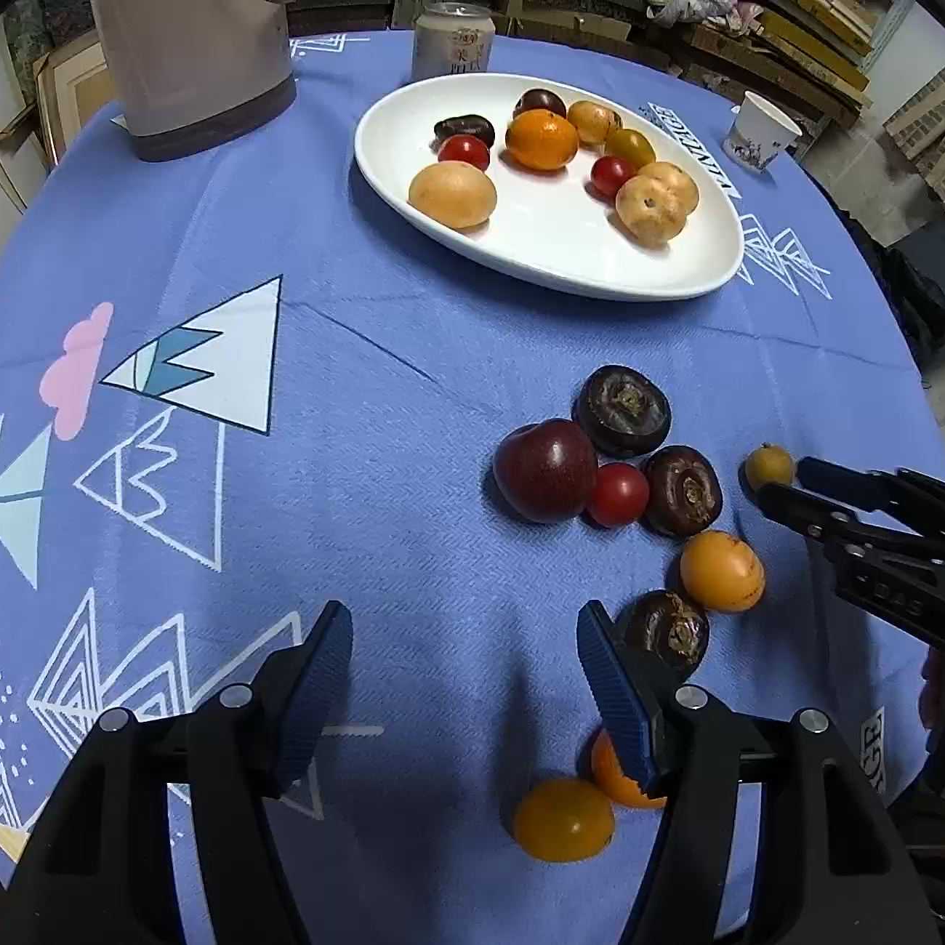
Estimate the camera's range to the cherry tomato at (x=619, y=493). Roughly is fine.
17 centimetres
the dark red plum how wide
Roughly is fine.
4 centimetres
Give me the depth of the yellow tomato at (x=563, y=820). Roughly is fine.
13 centimetres
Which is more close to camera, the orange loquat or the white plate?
the orange loquat
